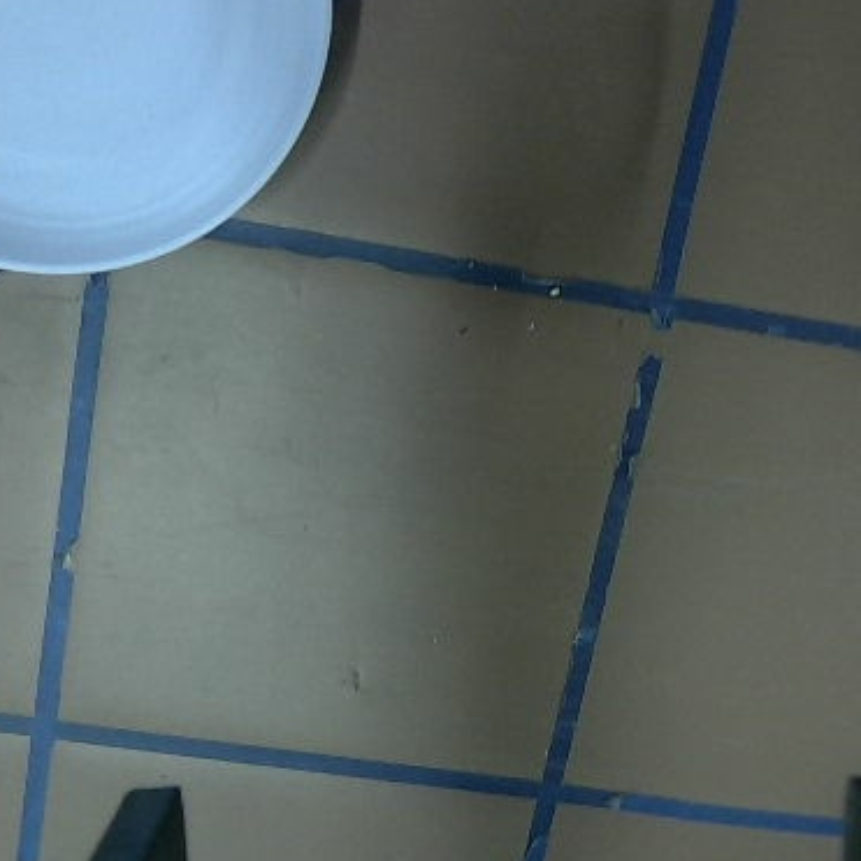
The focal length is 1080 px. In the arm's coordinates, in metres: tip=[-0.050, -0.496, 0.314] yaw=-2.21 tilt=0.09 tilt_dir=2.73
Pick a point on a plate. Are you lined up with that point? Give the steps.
Plate: at (52, 66)
Where the gripper would land: (439, 410)
Offset right in the picture ≈ -0.147 m
Offset up in the picture ≈ 0.145 m
Picture right, in the arm's axes = (cos(yaw), sin(yaw)) = (cos(-2.21), sin(-2.21)) = (-0.597, -0.803)
Picture up, in the arm's axes = (-sin(yaw), cos(yaw)) = (0.803, -0.597)
Move = offset right × picture right + offset up × picture up = -0.147 × (-0.597, -0.803) + 0.145 × (0.803, -0.597) = (0.204, 0.031) m
New position = tip + move = (-0.050, -0.496) + (0.204, 0.031) = (0.154, -0.465) m
Length of the move = √(0.204² + 0.031²) = 0.206 m
Lined up (within 0.02 m)? 0.206 ≥ 0.02, so no
